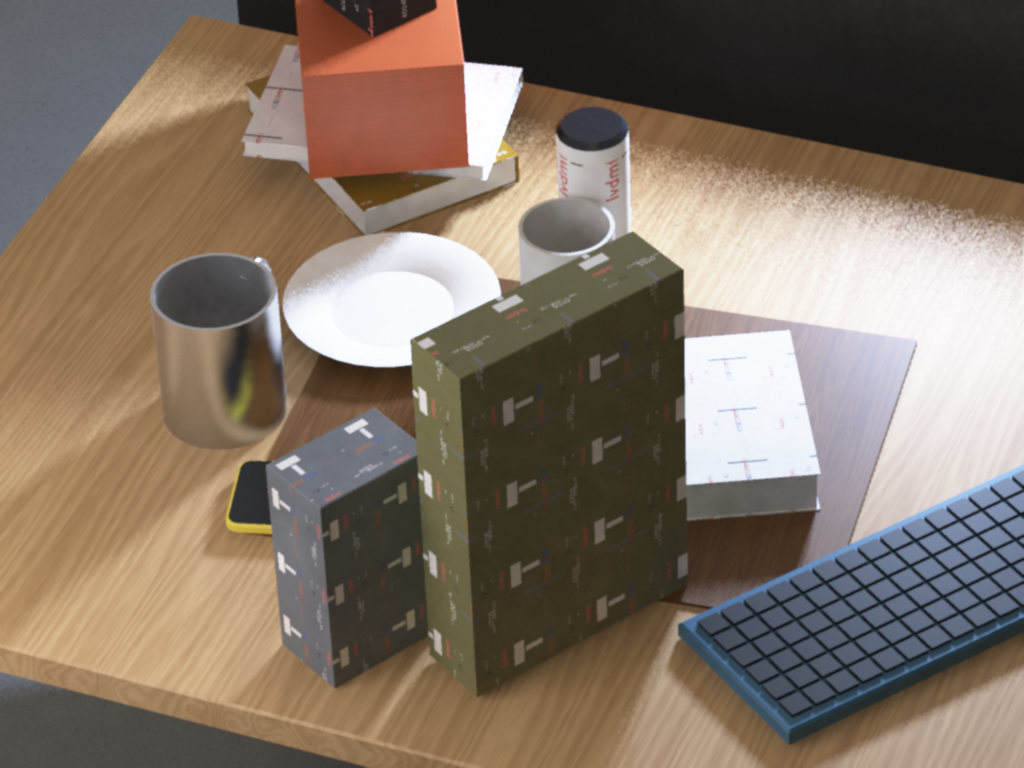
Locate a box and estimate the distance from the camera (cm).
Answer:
(552, 461), 282.4 cm

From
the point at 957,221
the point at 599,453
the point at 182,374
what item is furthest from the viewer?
the point at 957,221

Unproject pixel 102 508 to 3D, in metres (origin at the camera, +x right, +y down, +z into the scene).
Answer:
(-0.289, 0.088, 3.069)

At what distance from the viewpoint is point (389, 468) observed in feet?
9.330

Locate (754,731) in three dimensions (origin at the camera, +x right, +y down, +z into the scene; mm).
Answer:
(160, 230, 2871)

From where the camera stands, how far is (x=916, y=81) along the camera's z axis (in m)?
3.439

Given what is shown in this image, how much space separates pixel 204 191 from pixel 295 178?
71 millimetres

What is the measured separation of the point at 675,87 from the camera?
11.600 feet

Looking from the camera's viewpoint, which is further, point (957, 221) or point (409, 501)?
point (957, 221)

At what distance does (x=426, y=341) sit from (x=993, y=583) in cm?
45.7

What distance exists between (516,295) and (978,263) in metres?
0.578

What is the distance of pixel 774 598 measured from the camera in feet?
9.676

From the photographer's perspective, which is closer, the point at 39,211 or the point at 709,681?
the point at 709,681

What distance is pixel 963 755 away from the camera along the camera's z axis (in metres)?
2.847

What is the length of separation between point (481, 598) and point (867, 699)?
26.6cm

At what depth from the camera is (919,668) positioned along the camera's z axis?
2.893 m

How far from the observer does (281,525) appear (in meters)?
2.872

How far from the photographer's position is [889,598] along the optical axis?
9.660 feet
